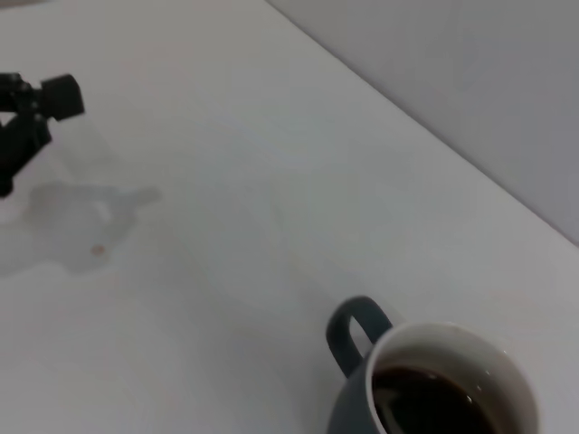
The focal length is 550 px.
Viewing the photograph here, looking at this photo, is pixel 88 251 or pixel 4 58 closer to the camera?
pixel 88 251

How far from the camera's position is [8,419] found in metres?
0.290

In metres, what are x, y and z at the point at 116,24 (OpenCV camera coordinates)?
(-0.183, -0.198, 0.564)

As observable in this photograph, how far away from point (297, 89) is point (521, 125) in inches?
8.16

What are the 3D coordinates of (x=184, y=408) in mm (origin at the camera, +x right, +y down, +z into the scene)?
(-62, 105, 306)

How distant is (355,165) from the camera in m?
0.465

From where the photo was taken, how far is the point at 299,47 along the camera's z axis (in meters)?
0.583

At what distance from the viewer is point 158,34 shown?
562mm

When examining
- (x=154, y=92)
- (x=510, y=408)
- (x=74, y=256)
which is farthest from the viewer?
(x=154, y=92)

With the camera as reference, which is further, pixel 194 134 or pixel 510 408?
pixel 194 134

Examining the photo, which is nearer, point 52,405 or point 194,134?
point 52,405

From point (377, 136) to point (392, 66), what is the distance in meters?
0.076

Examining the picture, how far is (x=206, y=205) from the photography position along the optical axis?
41.1 cm

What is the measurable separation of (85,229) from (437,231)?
0.258 metres

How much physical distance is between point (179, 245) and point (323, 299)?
107mm

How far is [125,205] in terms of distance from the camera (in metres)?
0.400

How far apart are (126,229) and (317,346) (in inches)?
6.19

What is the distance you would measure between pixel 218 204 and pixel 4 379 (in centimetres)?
17.9

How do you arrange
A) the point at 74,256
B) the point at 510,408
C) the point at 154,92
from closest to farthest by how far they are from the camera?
the point at 510,408, the point at 74,256, the point at 154,92

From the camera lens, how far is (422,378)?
29.5 cm

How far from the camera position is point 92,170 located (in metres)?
0.420

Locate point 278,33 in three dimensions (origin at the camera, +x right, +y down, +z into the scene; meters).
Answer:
(-0.019, -0.201, 0.598)

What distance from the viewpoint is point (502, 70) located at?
1.397ft
